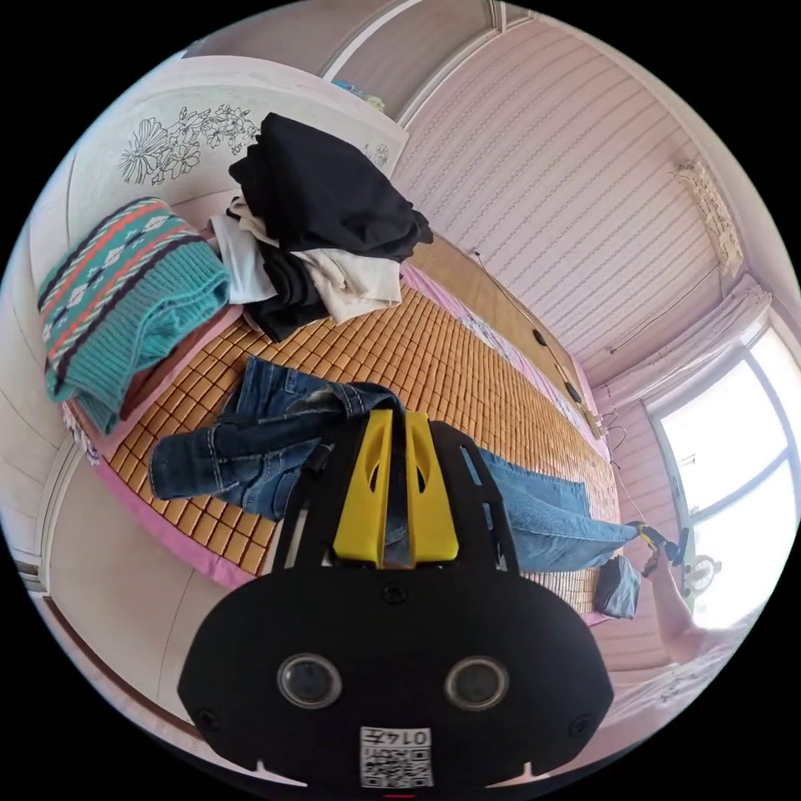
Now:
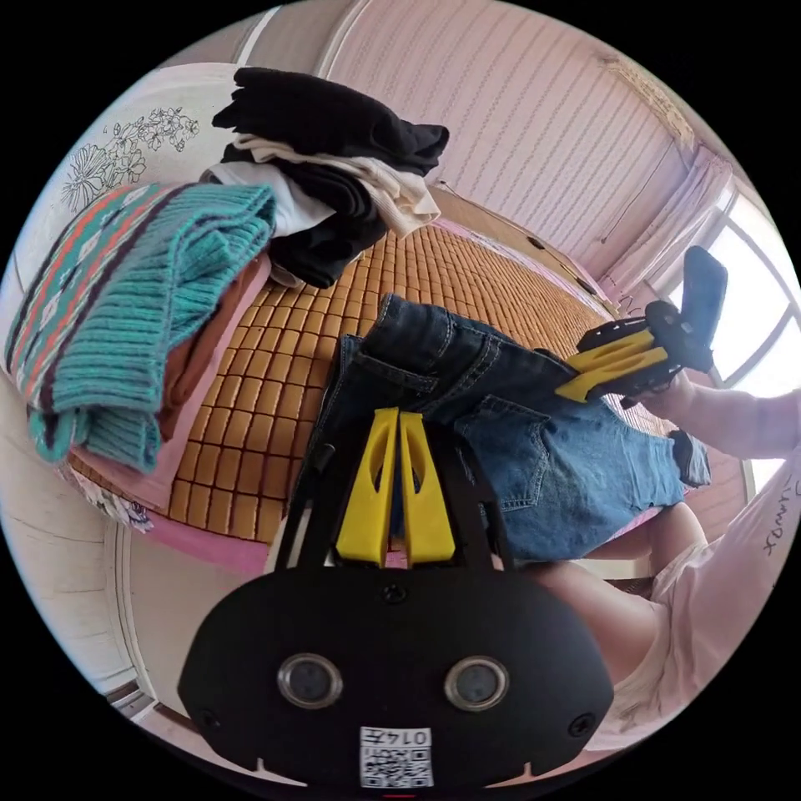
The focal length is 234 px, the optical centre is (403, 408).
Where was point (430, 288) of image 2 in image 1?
[374, 365]
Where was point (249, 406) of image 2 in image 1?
[180, 417]
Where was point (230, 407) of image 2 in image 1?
[170, 412]
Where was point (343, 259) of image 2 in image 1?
[291, 326]
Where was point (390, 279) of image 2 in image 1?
[342, 346]
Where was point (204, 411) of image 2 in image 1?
[154, 407]
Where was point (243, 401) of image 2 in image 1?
[178, 412]
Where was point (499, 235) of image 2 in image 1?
[500, 322]
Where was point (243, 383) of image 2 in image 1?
[184, 398]
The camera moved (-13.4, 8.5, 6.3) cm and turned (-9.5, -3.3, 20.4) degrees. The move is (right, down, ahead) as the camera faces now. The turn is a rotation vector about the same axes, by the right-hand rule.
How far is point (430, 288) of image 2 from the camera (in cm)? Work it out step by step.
Match in image 1: (374, 365)
Lens distortion: too large to triangulate
Depth ≈ 43.2 cm
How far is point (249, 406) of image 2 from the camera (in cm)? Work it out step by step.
Match in image 1: (180, 417)
Lens distortion: too large to triangulate
Depth ≈ 22.0 cm
